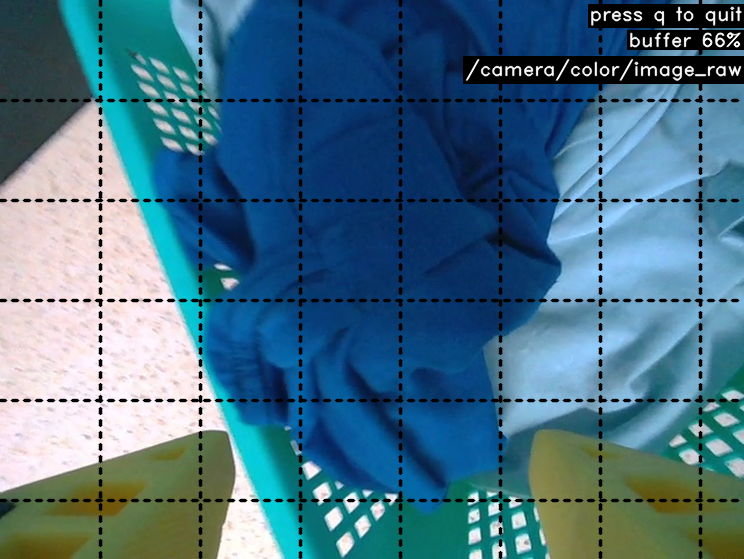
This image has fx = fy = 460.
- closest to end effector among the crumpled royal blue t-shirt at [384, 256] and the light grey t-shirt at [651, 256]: crumpled royal blue t-shirt
